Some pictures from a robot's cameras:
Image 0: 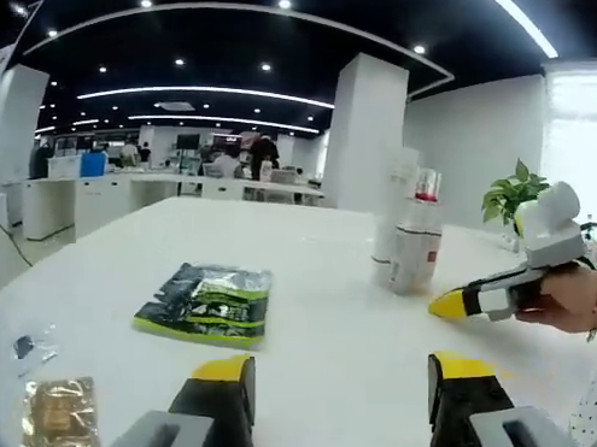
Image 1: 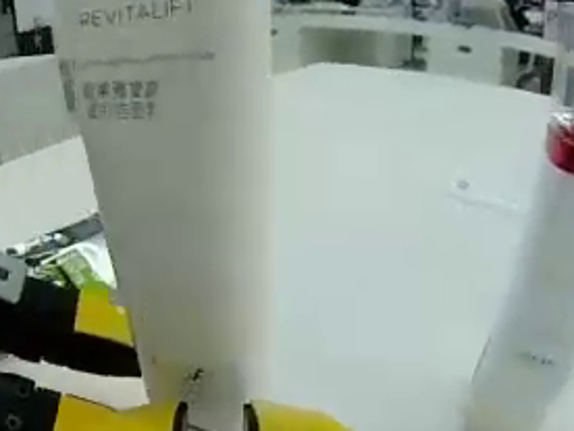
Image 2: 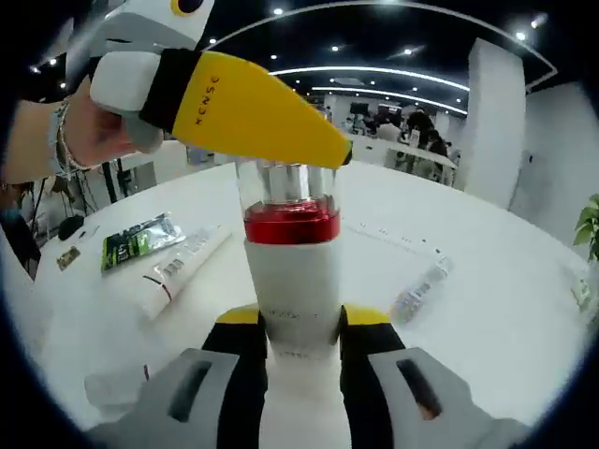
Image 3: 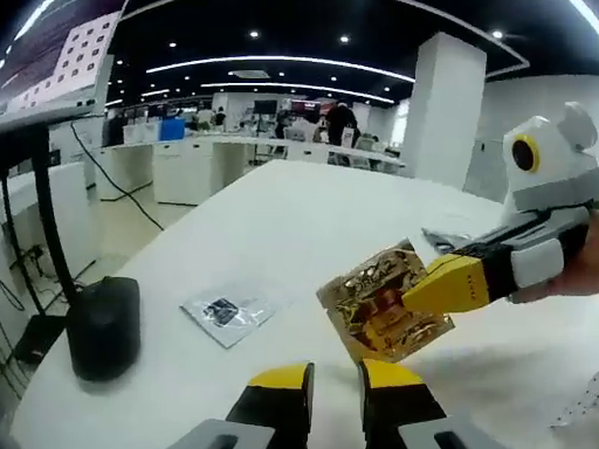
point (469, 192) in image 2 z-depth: 5 ft
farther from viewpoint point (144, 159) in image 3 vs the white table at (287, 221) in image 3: Point (144, 159) in image 3
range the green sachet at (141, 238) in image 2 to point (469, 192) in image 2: 9 ft
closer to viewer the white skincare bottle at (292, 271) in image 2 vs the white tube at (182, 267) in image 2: The white skincare bottle
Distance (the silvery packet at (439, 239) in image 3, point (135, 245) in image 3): 7 ft
